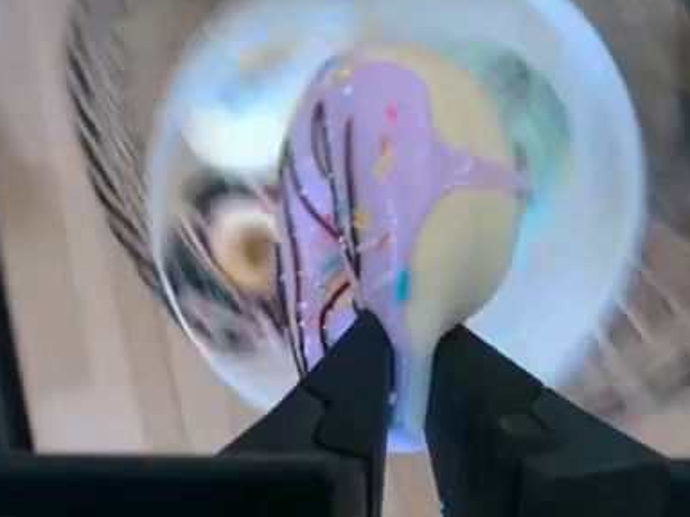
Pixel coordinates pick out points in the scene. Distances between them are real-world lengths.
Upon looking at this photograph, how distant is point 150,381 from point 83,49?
175 mm

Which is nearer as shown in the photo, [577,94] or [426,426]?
[426,426]

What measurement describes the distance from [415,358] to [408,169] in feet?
0.103

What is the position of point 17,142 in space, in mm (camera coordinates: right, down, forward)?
(-182, -64, 323)

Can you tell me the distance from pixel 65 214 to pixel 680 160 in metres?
0.290

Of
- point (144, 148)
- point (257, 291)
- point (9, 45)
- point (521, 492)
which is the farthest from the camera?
point (9, 45)

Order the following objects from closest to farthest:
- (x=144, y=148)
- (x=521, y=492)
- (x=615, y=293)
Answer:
(x=521, y=492)
(x=615, y=293)
(x=144, y=148)

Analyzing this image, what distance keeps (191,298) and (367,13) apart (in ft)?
0.475

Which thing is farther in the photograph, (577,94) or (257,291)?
(257,291)

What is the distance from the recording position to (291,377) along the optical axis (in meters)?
0.244

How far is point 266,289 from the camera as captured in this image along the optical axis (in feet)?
0.791

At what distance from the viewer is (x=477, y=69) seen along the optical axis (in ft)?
0.694

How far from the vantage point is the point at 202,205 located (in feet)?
0.810

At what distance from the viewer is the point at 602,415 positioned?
0.743 ft

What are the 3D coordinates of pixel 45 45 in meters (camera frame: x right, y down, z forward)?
(-0.164, -0.117, 0.317)

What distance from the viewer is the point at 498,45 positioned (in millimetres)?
216

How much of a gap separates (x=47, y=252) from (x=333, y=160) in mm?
254

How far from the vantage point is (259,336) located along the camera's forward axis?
24.8 cm

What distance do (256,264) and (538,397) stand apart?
18.0 centimetres

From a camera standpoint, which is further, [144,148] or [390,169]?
[144,148]

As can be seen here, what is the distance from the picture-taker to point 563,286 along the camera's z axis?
217 mm

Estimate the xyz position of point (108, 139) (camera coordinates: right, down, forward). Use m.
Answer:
(-0.120, -0.061, 0.296)

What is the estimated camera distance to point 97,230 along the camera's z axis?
0.300m
